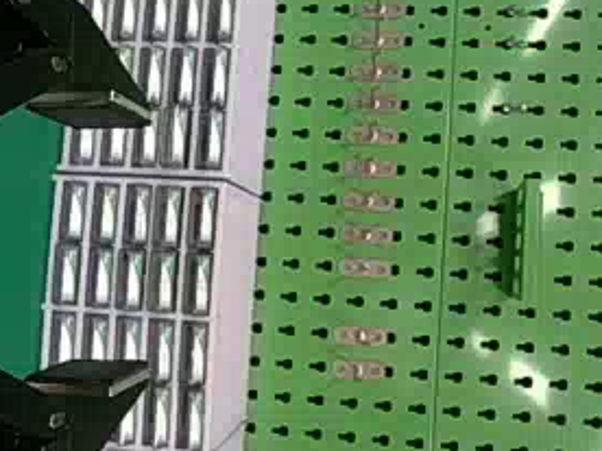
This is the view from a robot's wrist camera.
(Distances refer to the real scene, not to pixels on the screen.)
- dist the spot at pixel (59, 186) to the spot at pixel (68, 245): 7.7 cm.
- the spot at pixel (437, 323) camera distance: 66.7 cm.
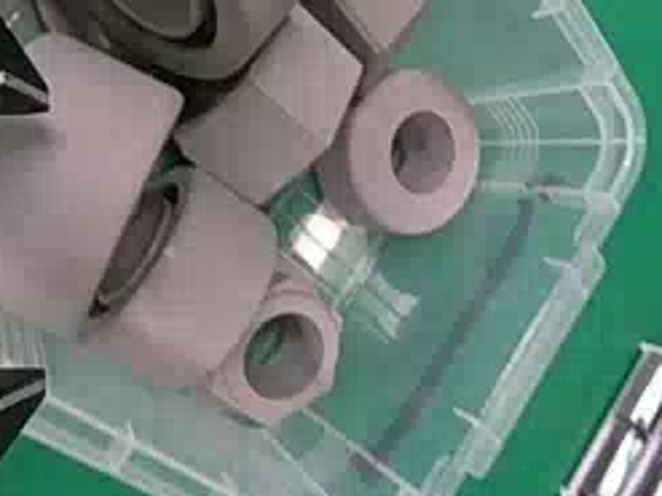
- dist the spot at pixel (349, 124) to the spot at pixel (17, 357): 21.0 cm.
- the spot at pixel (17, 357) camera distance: 18.5 cm.
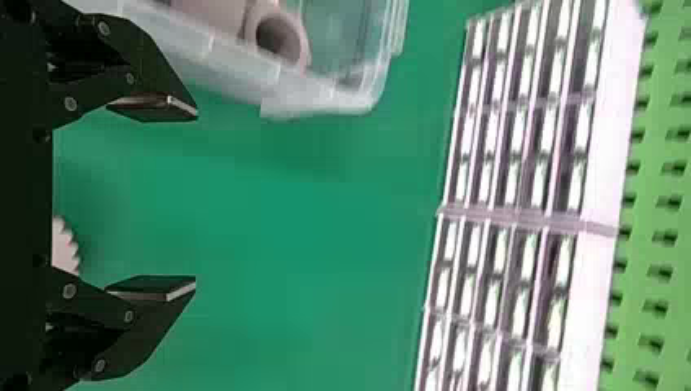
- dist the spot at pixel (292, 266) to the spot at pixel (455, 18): 49.7 cm.
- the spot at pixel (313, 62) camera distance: 38.7 cm.
